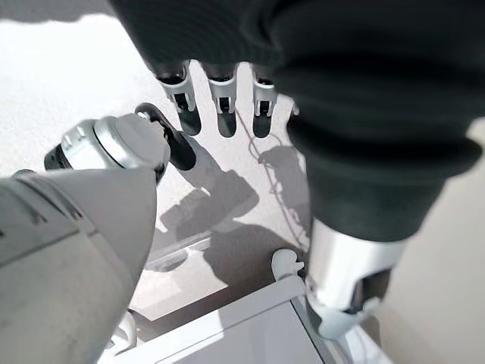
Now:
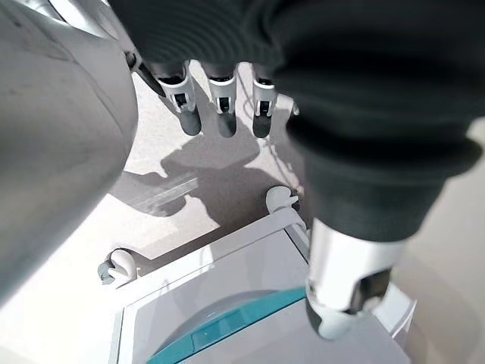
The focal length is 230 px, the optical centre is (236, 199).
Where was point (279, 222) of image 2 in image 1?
[285, 292]
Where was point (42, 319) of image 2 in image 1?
out of view
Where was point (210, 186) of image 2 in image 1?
[215, 246]
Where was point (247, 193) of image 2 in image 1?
[253, 256]
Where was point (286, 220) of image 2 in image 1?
[292, 290]
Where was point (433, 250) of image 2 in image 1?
[444, 338]
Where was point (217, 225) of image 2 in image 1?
[222, 285]
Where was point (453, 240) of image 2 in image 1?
[463, 332]
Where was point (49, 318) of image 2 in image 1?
out of view
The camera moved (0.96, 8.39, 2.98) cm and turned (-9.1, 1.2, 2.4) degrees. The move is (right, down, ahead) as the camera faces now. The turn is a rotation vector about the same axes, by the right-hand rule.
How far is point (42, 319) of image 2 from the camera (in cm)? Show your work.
Same point in image 1: out of view, so can't triangulate
Depth ≈ 83.2 cm
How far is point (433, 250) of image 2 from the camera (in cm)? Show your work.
Same point in image 1: (444, 338)
Lens distortion: small
Without the rotation = (444, 338) rotated by (9.1, -1.2, -2.4) degrees = (425, 283)
Disparity in y = 283 - 250 = 33 px
Pixels from centre = 283 - 199 = 84 px
Depth = (focal length · move down - pixels from centre · move ahead) / disparity = (230 · 8.39 - 84 · 2.98) / 33 = (1929.7 - 250.32) / 33 = 1679.38 / 33 = 50.9 cm
